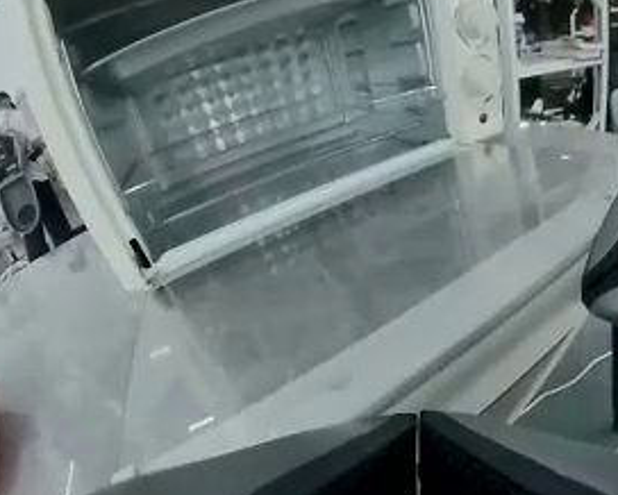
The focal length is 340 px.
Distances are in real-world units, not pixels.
How far are the spot at (401, 439) and the spot at (571, 371) from each other? Tell me briefly.
1.074 m or so.
How far are the spot at (455, 30) and the spot at (151, 289) from each other? Tell me briefly.
0.369 m or so.
How far are the spot at (128, 223) and the spot at (312, 241) from each other? Tell me briefly.
0.145 m or so.
Check whether the distance from the camera to the spot at (446, 155) is below 0.79 m. True or false?
True
What's the camera's distance to the spot at (401, 439)? Answer in a sentence.
It's 0.092 m away.
From the camera, how far is the spot at (151, 289)? Tell me briefly.
Around 0.292 m.
